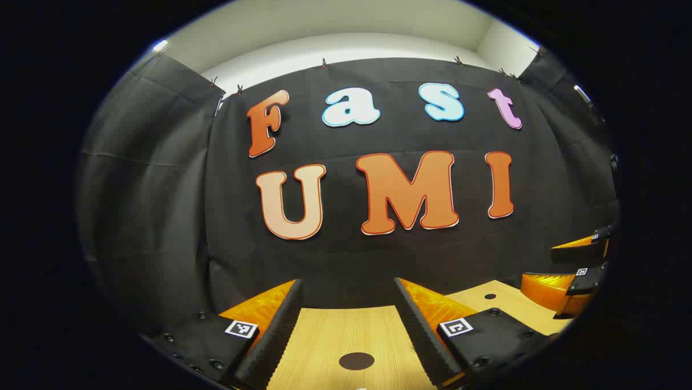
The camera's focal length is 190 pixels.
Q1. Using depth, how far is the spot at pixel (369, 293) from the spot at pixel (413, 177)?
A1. 528 millimetres

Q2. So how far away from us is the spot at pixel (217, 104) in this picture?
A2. Maybe 902 millimetres.

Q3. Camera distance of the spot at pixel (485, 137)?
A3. I'd estimate 620 millimetres.

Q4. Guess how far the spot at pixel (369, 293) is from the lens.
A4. About 604 millimetres from the camera.

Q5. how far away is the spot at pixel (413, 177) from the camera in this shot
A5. About 639 millimetres from the camera.

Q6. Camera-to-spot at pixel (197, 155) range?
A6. It's 732 millimetres away.

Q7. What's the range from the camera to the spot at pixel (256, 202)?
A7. About 727 millimetres.

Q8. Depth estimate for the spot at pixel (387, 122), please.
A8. Roughly 703 millimetres from the viewpoint.

